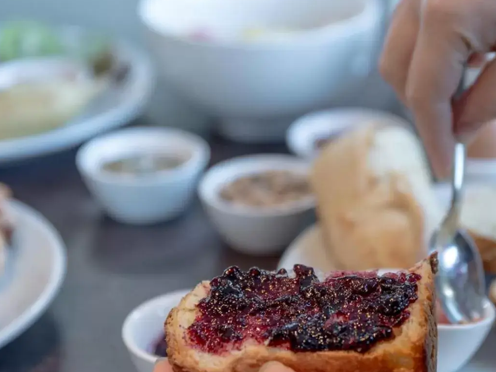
the white ceramic bowl near column 256, row 53 vs the bread slice with jam near column 308, row 338, which is further away
Answer: the white ceramic bowl
How long would a straight line from the white ceramic bowl near column 256, row 53 to the bread slice with jam near column 308, row 338 be (inches)?
Answer: 12.2in
